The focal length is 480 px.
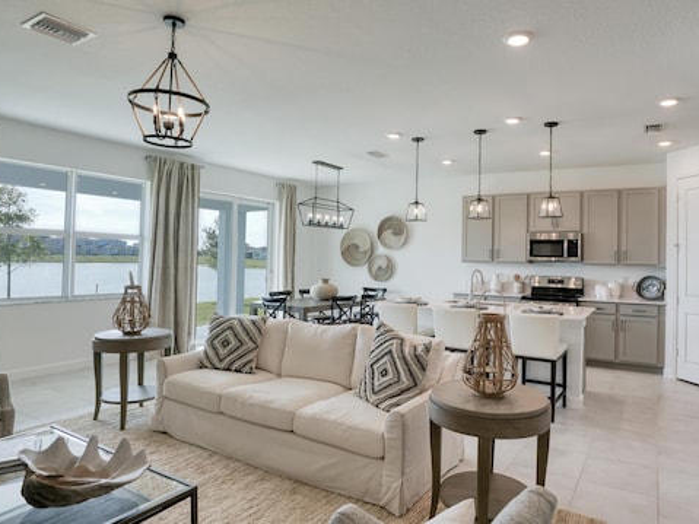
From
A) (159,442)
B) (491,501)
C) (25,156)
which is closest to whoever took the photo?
(491,501)

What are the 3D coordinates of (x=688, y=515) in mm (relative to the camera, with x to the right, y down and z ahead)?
(1847, 1384, 2516)

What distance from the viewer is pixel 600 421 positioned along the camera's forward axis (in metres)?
3.99

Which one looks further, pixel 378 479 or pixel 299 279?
pixel 299 279

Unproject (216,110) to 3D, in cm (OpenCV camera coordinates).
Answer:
(-121, -139, 448)

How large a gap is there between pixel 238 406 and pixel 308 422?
58 cm

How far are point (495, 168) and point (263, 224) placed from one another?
3924 mm

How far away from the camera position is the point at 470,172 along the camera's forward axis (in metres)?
7.17

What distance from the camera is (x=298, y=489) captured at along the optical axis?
281 cm

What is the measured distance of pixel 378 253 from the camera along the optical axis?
8437 millimetres

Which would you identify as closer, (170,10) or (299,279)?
(170,10)

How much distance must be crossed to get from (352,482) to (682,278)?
4732 millimetres

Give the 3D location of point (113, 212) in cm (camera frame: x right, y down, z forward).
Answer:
(-293, -62, 613)

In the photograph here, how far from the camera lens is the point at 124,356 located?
12.4 ft

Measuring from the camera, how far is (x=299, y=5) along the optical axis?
101 inches

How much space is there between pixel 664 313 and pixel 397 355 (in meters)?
4.43

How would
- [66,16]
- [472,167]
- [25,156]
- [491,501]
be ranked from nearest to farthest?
[491,501], [66,16], [25,156], [472,167]

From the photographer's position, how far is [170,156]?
648cm

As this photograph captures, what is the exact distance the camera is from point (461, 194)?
7.53 meters

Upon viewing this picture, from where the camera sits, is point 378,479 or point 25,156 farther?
point 25,156

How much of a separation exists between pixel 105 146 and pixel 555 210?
5.15 metres

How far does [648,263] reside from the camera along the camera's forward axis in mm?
5879

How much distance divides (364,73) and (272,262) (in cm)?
527
